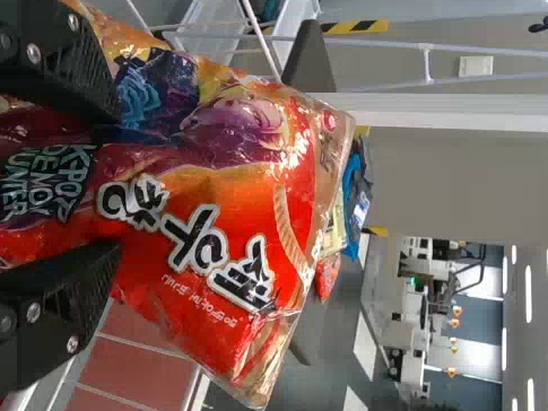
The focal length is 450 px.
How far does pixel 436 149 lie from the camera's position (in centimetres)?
165.1

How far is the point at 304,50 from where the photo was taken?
3.722 ft

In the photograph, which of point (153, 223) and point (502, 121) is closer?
point (153, 223)

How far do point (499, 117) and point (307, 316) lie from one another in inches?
44.06

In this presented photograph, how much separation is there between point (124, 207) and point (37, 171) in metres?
0.039

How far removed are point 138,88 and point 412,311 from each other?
23.795 feet

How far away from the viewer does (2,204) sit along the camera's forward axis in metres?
0.163

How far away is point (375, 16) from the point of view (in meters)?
1.970

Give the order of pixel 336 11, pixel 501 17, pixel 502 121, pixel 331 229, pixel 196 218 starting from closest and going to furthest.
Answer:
pixel 196 218 → pixel 502 121 → pixel 331 229 → pixel 501 17 → pixel 336 11

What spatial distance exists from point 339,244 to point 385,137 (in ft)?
2.055

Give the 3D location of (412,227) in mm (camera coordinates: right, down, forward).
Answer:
(657, 103, 2115)

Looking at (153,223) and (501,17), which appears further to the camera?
(501,17)

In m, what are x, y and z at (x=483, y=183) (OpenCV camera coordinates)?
(0.812, -0.087, 1.721)

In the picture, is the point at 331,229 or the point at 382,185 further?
the point at 382,185

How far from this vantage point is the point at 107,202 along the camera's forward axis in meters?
0.159

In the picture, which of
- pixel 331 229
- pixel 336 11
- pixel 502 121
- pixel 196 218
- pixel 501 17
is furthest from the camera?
pixel 336 11

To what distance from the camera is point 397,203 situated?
1.997 m

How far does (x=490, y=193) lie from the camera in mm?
1758

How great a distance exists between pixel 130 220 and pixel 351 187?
1288mm

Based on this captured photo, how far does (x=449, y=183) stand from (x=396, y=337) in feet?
18.301

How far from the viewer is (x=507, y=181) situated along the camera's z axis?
166.5 cm

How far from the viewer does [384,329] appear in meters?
6.753

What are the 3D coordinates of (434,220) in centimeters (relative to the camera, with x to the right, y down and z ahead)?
(72.9, 6.8, 202.8)
